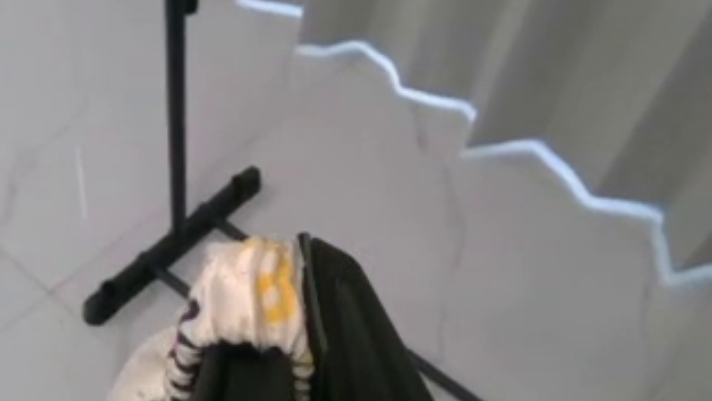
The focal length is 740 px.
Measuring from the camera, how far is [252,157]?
53.85 inches

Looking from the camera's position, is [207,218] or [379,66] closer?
[207,218]

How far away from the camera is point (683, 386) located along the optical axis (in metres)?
1.22

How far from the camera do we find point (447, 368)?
1.15 metres

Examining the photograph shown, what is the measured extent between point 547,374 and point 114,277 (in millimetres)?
691

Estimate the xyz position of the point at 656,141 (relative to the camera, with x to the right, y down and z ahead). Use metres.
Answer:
(0.485, -0.092, 1.324)

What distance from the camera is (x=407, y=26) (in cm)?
149.4

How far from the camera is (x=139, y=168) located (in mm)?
1291

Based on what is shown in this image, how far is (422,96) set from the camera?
1543 mm

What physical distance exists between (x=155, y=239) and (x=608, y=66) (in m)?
0.80

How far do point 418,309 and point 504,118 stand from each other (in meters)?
0.43

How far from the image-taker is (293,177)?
4.446 feet

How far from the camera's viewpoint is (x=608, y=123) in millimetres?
1352

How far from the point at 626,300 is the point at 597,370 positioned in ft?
0.54

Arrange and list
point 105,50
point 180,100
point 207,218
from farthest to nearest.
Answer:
point 105,50 → point 207,218 → point 180,100

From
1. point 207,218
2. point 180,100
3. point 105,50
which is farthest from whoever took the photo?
point 105,50

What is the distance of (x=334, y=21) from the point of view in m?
1.56

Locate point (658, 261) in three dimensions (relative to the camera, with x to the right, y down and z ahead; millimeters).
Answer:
(518, 112, 1377)

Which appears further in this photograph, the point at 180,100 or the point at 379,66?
the point at 379,66

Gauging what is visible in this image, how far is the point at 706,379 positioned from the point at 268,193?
771 millimetres

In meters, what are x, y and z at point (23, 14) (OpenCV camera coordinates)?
(-0.705, -0.399, 1.504)

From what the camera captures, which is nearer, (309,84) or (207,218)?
(207,218)

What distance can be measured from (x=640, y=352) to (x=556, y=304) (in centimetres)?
14.6
